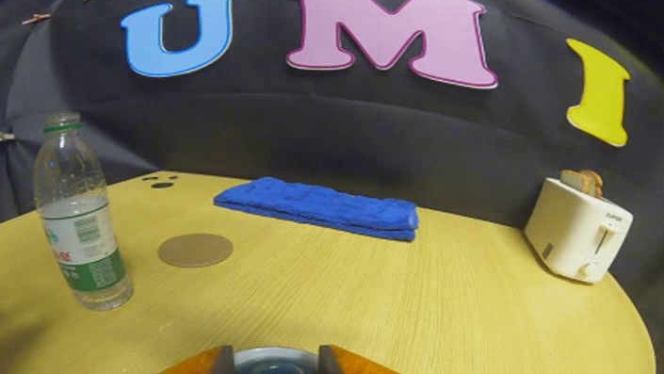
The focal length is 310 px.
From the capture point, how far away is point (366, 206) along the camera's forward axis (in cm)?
51.6

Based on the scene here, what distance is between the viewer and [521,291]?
1.047ft

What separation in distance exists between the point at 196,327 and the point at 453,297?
0.904 ft

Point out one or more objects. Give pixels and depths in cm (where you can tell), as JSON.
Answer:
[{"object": "folded blue towel", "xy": [317, 207], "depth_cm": 50.2}, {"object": "bottle", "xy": [81, 221], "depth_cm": 18.2}, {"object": "white toaster", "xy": [576, 227]}, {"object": "round brown coaster", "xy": [196, 249], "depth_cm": 36.0}]

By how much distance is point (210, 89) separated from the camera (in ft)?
1.96

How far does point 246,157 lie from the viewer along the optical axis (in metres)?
0.66

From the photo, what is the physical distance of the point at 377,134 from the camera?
0.57 meters

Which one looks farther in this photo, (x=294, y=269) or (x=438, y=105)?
(x=438, y=105)

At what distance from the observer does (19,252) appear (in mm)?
277

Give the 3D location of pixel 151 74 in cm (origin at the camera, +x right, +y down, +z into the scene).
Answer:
(-41.2, -33.8, 59.5)

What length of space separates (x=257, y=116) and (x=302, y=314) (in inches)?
19.02

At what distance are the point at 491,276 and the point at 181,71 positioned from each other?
29.03 inches

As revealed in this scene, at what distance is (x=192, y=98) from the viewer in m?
0.61

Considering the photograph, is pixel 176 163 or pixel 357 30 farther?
pixel 176 163

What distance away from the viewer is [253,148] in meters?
0.64

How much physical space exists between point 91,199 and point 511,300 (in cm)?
45.7

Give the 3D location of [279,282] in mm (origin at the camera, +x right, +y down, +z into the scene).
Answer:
(-56, 117, 306)

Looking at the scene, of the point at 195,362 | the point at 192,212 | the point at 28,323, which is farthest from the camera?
the point at 192,212
